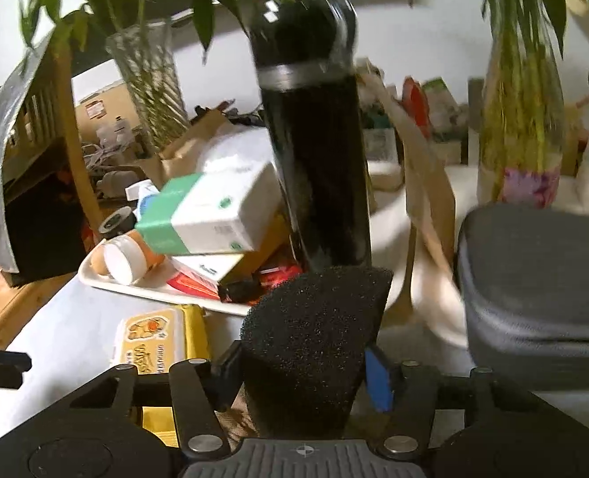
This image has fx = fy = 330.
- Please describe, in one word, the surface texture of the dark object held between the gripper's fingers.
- Speckled
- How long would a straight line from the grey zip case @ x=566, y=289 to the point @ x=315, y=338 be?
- 15.6 cm
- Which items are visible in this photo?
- The photo shows a tall black cylinder, glass vases holding plant stems, a green and white box, a yellow package, a dark grey case, a white tray and a dark object between the gripper's fingers.
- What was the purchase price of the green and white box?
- The photo cannot show that.
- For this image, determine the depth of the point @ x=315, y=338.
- 11.9 cm
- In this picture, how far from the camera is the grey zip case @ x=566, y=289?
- 14.6 cm
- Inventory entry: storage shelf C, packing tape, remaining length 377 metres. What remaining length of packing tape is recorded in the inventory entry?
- 377 metres
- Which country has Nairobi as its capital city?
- Nairobi is the capital city of Kenya.
